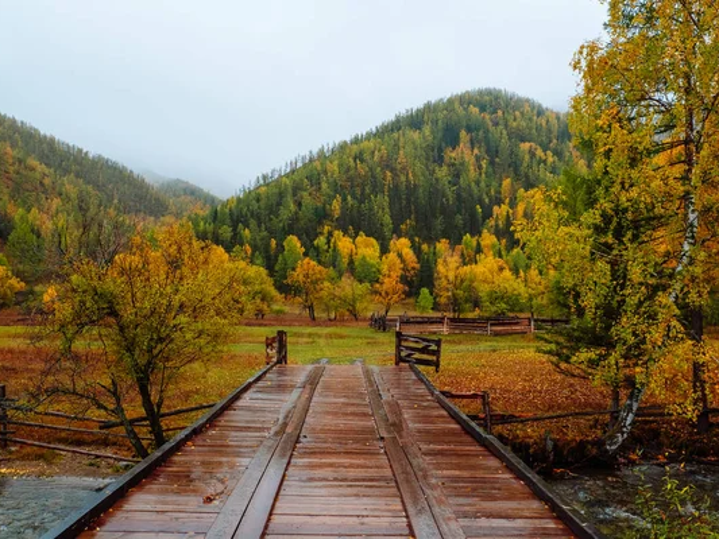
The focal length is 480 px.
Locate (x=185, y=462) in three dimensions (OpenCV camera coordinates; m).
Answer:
(-2.75, 3.06, 7.47)

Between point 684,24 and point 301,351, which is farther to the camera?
point 301,351

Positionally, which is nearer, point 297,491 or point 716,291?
point 297,491

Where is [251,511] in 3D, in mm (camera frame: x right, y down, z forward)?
(-1291, 2893, 5667)

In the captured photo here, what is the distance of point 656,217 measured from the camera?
13.8 meters

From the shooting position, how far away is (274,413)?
11.0 m

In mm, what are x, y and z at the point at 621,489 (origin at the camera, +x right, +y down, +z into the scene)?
(7514, 6343, 13808)

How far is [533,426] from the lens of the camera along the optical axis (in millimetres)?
17902

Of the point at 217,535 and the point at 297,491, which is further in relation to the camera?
the point at 297,491

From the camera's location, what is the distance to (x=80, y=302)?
1280 cm

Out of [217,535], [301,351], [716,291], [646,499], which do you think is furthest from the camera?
[301,351]

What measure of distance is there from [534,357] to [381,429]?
26.2m

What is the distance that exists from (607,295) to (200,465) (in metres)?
12.4

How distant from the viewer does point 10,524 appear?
12553 mm

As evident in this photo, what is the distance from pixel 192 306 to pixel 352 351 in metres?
27.2

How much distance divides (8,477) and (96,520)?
46.6ft

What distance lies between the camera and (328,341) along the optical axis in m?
49.7

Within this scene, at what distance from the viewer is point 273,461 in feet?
24.7

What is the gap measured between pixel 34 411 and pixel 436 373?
736 inches

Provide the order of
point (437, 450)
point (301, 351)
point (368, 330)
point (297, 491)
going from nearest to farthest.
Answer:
1. point (297, 491)
2. point (437, 450)
3. point (301, 351)
4. point (368, 330)

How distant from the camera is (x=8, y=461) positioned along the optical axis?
1712 cm

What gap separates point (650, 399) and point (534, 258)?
1132cm

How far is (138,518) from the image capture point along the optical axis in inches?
216
